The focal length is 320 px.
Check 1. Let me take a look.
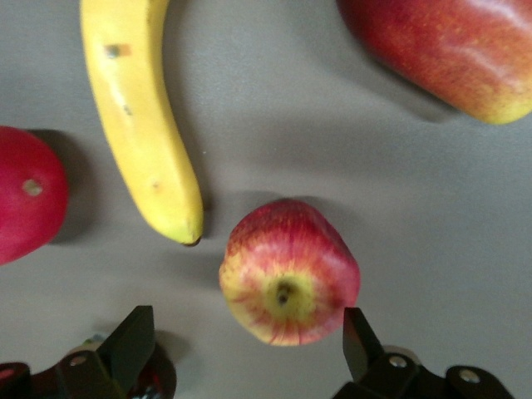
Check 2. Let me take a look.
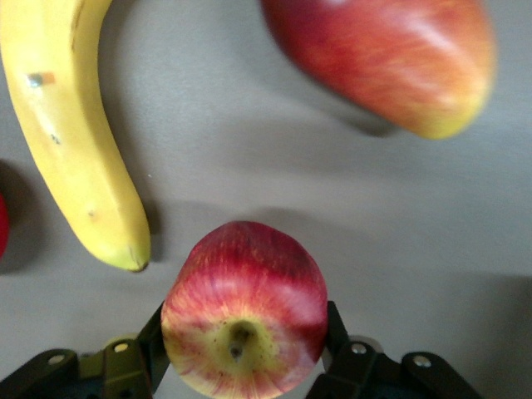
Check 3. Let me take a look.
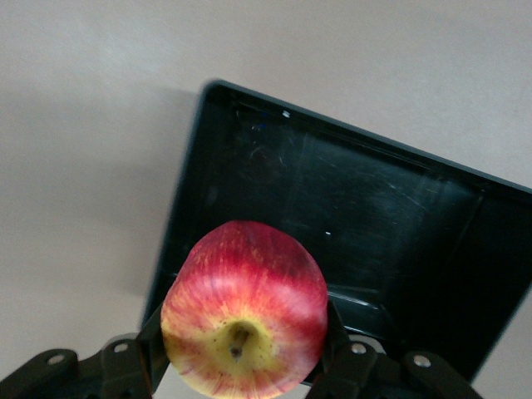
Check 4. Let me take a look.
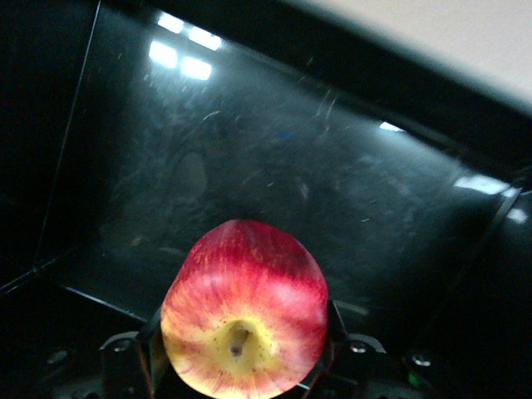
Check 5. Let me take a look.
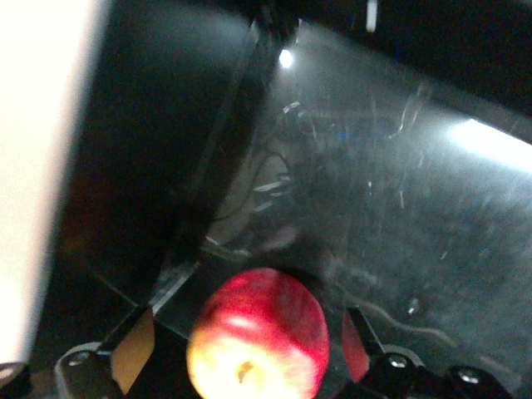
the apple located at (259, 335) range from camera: 0.142 m
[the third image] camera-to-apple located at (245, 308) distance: 0.114 m
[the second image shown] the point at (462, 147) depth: 0.186 m
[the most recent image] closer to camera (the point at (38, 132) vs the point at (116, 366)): the point at (116, 366)
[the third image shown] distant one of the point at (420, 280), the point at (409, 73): the point at (420, 280)
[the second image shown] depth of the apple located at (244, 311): 0.114 m
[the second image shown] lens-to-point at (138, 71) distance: 0.176 m
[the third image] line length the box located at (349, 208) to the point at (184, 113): 0.209 m
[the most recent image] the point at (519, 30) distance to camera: 0.098 m
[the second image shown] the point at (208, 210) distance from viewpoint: 0.196 m
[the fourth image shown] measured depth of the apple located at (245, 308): 0.113 m
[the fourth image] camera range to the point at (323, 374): 0.092 m
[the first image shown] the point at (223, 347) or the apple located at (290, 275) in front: the apple located at (290, 275)
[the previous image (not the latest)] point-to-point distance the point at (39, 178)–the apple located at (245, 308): 0.193 m
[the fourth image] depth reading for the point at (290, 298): 0.116 m
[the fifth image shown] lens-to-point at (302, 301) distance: 0.168 m
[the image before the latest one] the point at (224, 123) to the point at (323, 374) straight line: 0.167 m
